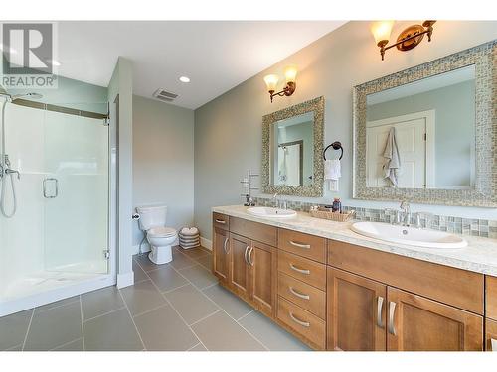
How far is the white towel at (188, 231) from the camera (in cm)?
322.8
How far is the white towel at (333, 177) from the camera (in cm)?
161.7
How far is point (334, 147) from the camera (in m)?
1.615
